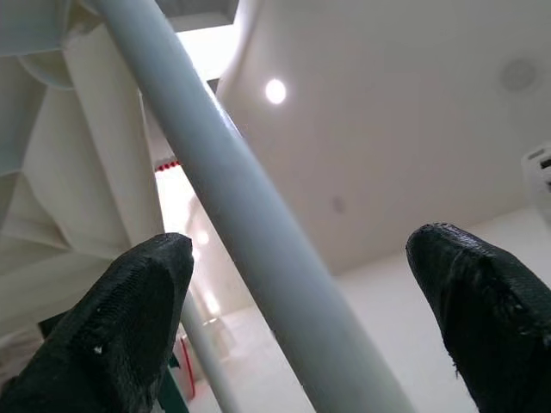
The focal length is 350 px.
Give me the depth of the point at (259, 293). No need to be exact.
~15cm
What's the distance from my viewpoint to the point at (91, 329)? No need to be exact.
~6cm
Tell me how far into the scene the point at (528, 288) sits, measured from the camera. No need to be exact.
~6cm
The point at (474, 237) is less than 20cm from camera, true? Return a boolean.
true
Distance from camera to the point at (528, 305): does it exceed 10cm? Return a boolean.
false
